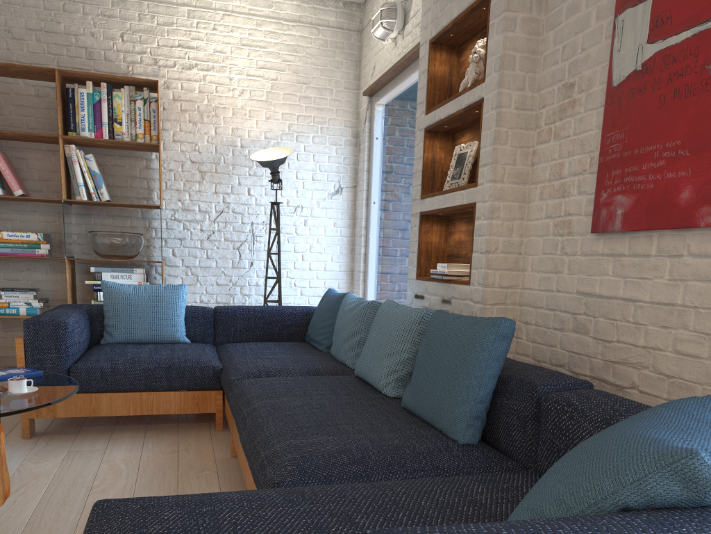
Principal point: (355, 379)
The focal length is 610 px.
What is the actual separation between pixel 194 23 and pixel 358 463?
14.1 feet

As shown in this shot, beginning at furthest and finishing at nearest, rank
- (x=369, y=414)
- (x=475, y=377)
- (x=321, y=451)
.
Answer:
(x=369, y=414) > (x=475, y=377) > (x=321, y=451)

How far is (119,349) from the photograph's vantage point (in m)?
3.58

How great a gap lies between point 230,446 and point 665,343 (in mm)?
2042

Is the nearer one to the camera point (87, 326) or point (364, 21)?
point (87, 326)

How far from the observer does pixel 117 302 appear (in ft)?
12.4

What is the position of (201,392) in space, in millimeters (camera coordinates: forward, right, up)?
(3391, -865, -70)

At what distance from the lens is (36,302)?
4395 millimetres

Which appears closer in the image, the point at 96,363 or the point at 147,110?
the point at 96,363

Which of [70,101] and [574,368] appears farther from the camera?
[70,101]

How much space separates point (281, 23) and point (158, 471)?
12.5ft

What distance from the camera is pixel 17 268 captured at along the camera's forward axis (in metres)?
4.61

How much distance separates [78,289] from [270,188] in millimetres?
1726

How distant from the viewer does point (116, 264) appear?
479 cm

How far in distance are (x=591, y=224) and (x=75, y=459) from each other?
2506 millimetres

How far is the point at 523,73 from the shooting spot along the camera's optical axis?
2534 millimetres

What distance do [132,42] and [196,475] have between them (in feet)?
11.7

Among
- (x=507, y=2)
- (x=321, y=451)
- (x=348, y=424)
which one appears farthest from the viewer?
(x=507, y=2)

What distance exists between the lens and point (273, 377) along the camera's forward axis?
2908mm

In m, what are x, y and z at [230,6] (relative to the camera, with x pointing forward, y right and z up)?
(4.66, -0.97, 2.87)

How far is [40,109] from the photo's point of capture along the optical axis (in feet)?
14.6

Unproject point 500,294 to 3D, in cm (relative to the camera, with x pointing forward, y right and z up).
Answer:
(270, 65, 38)

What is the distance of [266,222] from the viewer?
5051 millimetres
